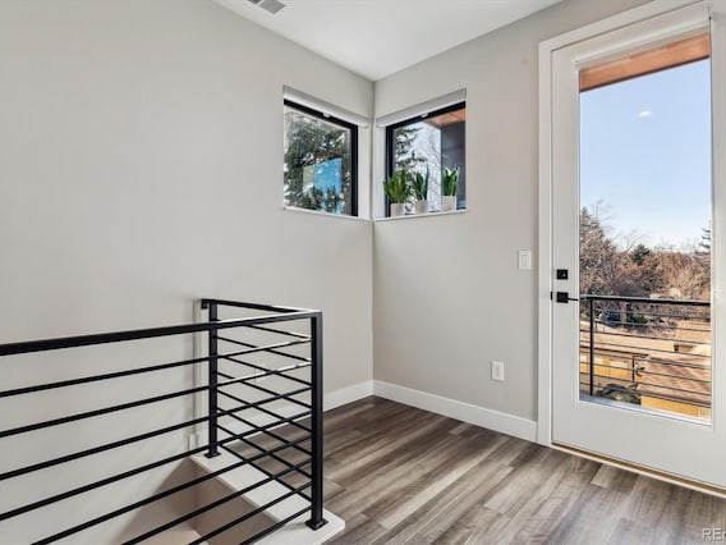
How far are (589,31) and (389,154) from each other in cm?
161

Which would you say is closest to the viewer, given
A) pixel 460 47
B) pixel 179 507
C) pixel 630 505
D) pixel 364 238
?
pixel 630 505

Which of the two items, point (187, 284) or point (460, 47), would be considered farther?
point (460, 47)

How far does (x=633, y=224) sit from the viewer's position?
210 cm

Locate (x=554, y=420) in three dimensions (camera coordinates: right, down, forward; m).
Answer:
(1.12, 0.86, 2.34)

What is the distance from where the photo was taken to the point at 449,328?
286cm

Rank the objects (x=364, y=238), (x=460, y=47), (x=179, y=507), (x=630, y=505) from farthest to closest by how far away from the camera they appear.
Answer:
(x=364, y=238)
(x=460, y=47)
(x=179, y=507)
(x=630, y=505)

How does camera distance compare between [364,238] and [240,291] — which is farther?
[364,238]

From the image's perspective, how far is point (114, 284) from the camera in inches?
78.4

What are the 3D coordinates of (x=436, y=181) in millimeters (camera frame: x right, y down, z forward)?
(564, -699, 3101)

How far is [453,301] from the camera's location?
9.33 feet

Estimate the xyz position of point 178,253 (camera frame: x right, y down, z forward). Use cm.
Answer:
(-99, -10, 222)

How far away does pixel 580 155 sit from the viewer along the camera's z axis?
7.45 feet

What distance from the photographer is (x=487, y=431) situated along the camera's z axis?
259cm

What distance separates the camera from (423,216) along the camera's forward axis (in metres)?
3.00

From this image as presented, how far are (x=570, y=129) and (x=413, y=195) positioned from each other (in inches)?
47.4

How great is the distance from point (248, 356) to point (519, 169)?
6.70ft

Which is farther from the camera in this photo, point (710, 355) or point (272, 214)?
point (272, 214)

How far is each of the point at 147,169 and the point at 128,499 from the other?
1.64m

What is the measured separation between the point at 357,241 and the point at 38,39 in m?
2.11

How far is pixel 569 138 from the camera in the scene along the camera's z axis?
2.30 m

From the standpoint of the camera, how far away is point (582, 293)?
225 centimetres

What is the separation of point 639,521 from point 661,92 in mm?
2008
